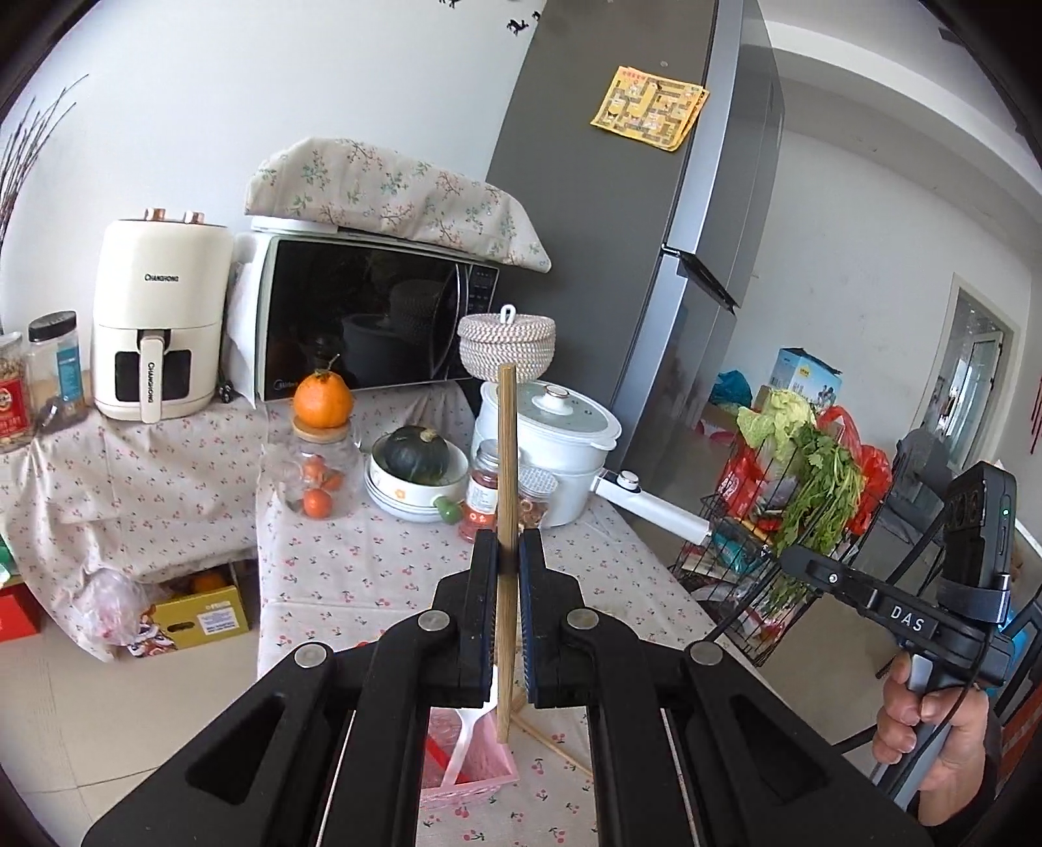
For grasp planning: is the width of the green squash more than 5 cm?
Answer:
yes
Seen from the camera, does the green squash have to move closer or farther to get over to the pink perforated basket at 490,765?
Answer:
closer
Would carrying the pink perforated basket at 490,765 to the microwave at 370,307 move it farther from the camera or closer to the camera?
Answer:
farther
